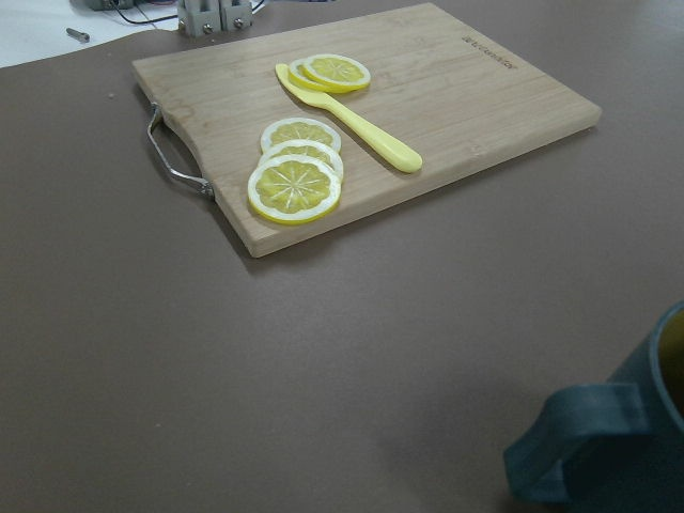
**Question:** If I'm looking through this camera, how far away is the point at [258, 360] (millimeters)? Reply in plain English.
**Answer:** The camera is separated from the point at [258, 360] by 260 mm.

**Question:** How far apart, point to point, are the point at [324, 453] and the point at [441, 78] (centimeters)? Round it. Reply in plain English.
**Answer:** The actual distance between the point at [324, 453] and the point at [441, 78] is close to 34 cm.

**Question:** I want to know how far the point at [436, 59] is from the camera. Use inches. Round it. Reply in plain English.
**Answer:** The range from the camera to the point at [436, 59] is 18 in.

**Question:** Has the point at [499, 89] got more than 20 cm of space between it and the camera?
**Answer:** yep

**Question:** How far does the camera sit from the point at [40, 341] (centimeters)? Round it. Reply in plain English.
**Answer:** The distance between the lens and the point at [40, 341] is 26 cm.

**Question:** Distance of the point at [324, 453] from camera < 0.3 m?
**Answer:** yep

